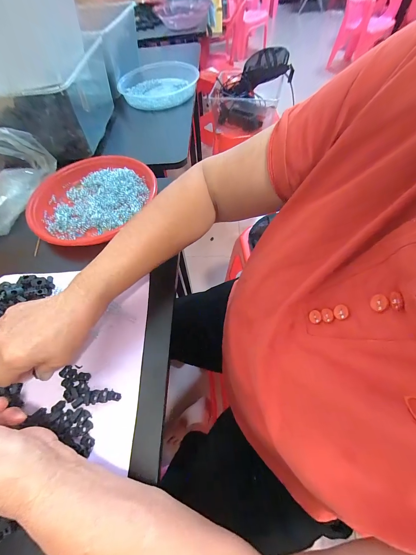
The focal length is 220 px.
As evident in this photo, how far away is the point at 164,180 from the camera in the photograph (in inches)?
19.05

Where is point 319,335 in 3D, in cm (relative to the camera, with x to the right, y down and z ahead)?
(9.9, 5.3, 20.0)

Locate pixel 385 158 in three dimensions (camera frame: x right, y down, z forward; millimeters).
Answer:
(126, -84, 166)

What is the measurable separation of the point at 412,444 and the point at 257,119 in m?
1.336

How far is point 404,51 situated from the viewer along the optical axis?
0.157 metres

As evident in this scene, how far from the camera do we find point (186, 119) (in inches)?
28.63

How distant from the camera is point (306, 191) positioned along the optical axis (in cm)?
22.0

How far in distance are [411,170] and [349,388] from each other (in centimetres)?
15.7

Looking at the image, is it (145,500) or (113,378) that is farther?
(113,378)

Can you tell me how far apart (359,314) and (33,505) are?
0.284m

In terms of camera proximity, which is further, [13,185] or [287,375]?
[13,185]

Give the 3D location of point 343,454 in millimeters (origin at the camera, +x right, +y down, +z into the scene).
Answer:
(99, 130, 161)

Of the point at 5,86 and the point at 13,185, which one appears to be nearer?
the point at 13,185

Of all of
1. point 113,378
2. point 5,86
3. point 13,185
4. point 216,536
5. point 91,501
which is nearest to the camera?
point 91,501

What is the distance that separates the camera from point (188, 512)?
0.634ft

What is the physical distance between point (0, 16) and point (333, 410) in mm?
1187

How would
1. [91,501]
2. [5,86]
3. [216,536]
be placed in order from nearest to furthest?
[91,501], [216,536], [5,86]

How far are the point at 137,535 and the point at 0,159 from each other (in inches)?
28.13

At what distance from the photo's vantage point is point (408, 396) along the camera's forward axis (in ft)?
0.453

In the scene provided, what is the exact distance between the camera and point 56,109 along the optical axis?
46.2 cm

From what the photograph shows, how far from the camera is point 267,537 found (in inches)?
13.03

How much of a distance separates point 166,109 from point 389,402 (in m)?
0.793

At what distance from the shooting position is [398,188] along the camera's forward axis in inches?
6.22
